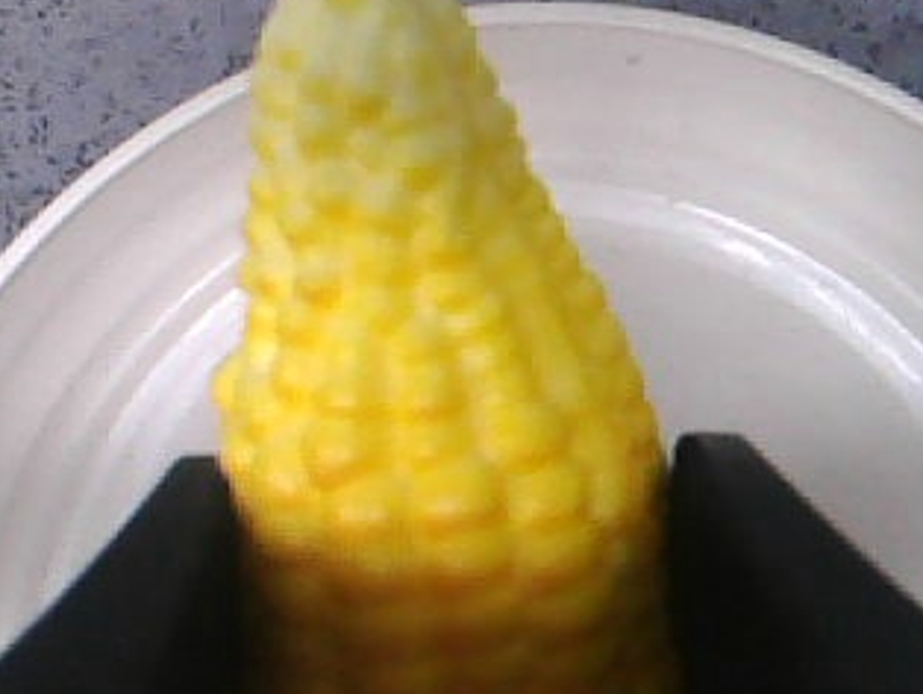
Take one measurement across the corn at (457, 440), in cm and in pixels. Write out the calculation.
Real size ≈ 3.3 cm
Endpoints: (226, 471), (652, 414)
Apparent size = √((652 - 226)² + (471 - 414)²) = 430 px
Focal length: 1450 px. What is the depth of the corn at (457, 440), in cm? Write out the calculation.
Distance = focal length · real size / apparent size = 1450 · 3.3 / 430 = 11.1 cm
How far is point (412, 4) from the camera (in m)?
0.103
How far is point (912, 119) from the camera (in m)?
0.205
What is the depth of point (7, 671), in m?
0.083
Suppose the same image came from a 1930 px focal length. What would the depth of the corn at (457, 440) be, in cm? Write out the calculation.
Distance = focal length · real size / apparent size = 1930 · 3.3 / 430 = 14.8 cm
